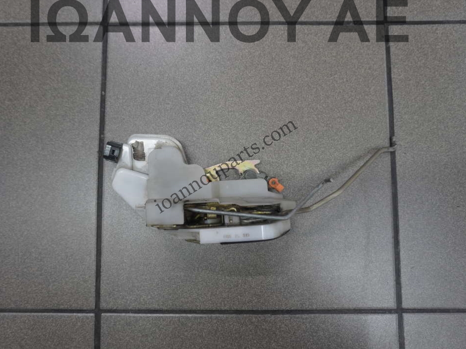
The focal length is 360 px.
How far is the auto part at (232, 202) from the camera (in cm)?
38.8
